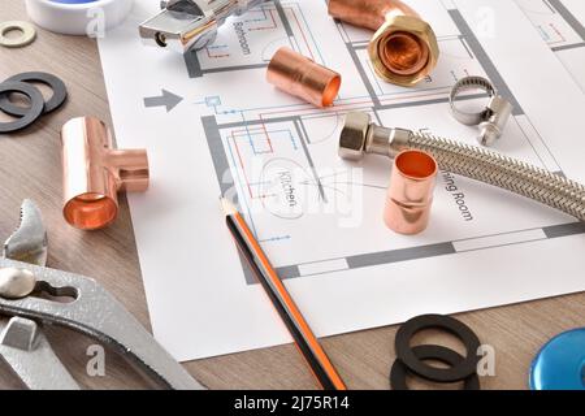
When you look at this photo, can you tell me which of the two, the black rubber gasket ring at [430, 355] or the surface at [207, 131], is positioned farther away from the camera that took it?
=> surface at [207, 131]
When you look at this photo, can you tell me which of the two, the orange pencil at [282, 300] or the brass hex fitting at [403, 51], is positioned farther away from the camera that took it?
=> brass hex fitting
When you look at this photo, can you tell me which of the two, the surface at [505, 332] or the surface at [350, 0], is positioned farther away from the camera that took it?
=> surface at [350, 0]
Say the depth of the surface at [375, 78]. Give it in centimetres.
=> 54.7
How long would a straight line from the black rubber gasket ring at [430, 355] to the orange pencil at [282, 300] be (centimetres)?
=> 5.1
